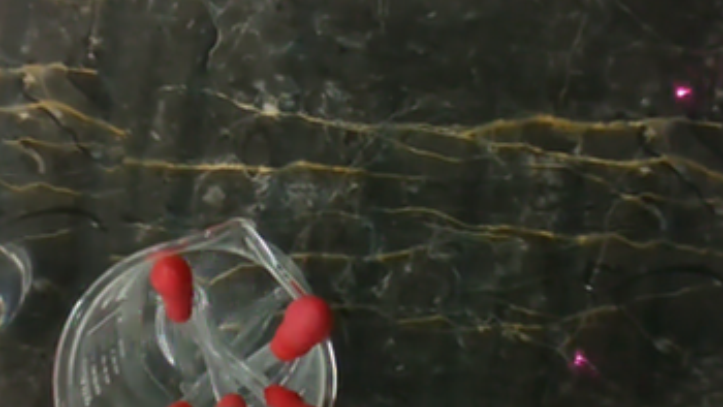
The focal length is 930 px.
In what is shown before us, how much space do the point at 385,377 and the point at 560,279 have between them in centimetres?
8.2

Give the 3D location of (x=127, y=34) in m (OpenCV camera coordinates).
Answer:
(-0.098, -0.071, 0.379)

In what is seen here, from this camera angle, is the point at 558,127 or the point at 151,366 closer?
the point at 151,366

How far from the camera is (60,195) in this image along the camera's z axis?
0.380 metres

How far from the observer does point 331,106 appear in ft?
1.267

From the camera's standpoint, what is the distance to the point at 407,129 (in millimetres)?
389

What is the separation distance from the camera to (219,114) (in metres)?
0.383

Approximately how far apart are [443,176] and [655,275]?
9.5 cm

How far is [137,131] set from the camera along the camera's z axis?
0.381 m

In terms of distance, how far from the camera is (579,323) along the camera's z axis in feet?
1.300

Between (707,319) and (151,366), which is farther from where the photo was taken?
(707,319)

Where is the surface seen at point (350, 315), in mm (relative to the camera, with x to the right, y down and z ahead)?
(-5, 46, 390)

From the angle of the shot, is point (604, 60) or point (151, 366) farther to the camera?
point (604, 60)

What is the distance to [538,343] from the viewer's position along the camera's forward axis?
396 mm

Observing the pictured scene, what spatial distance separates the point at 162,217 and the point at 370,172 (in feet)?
0.292

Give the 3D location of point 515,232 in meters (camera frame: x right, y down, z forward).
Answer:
(0.063, 0.012, 0.393)

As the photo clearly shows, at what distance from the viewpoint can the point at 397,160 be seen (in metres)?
0.389

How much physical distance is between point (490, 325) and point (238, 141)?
129mm

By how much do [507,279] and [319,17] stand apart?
13.3 centimetres

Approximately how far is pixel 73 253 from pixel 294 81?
0.384ft

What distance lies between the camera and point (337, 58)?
386mm
